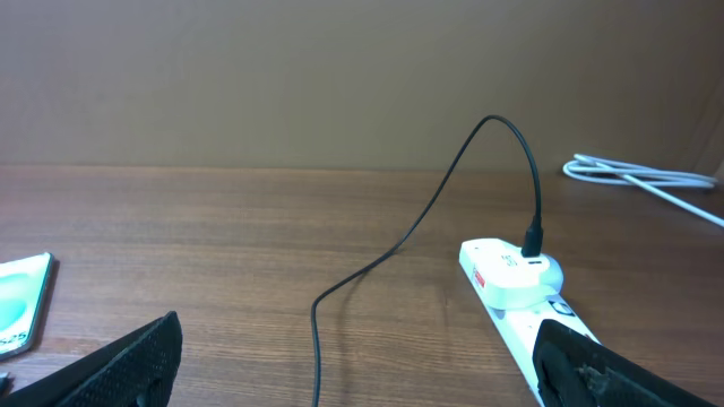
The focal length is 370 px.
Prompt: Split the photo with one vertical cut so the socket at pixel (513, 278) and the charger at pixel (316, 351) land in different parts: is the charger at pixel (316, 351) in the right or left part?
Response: left

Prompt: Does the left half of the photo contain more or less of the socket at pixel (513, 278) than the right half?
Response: less

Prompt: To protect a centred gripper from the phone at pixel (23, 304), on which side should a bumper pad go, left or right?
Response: left

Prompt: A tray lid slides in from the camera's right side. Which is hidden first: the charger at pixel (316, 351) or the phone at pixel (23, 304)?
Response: the charger

